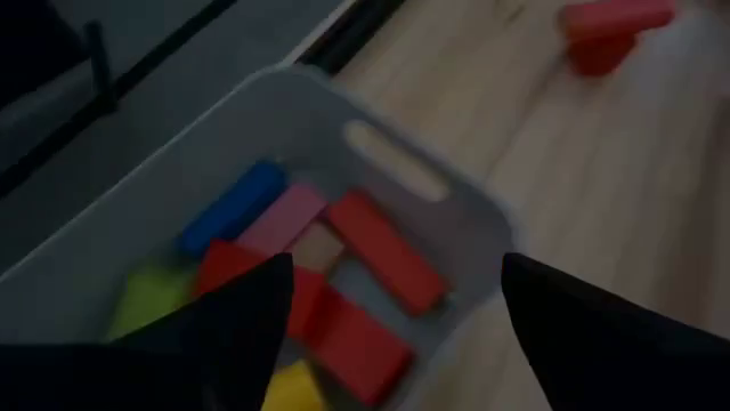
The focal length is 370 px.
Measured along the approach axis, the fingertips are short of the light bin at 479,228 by 1.9 in.
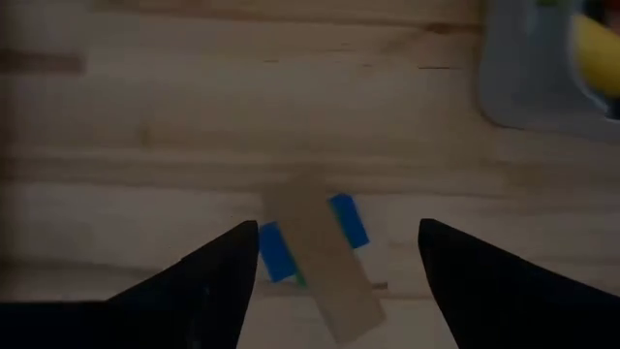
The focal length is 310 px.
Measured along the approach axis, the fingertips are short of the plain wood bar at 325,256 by 1.0 in.
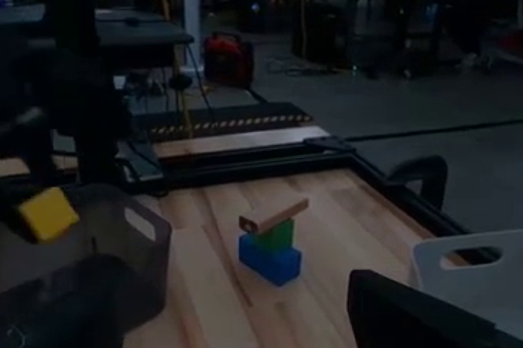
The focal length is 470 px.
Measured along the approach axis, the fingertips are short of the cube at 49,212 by 9.0 in.
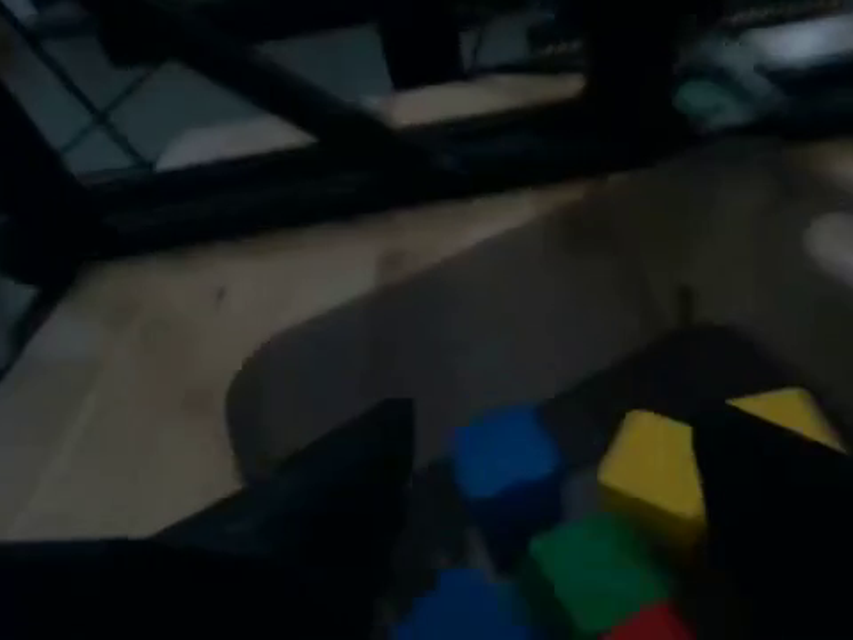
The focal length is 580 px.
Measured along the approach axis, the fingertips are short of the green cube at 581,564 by 0.8 in.
